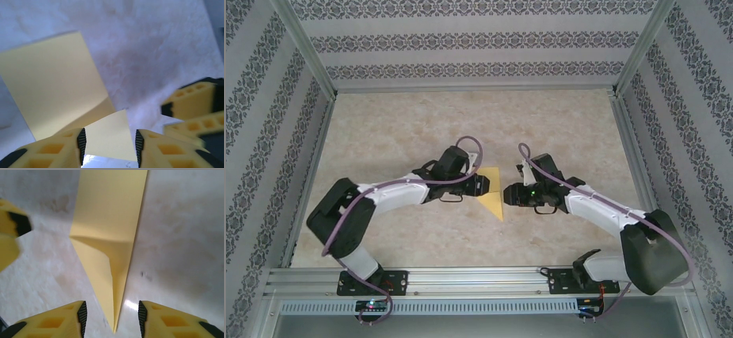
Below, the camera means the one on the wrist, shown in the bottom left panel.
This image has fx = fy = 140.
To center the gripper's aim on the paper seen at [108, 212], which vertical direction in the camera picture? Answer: Up
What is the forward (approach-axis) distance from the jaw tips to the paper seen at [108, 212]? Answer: Around 0.099 m
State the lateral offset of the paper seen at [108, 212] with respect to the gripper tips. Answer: Left by 0.004 m
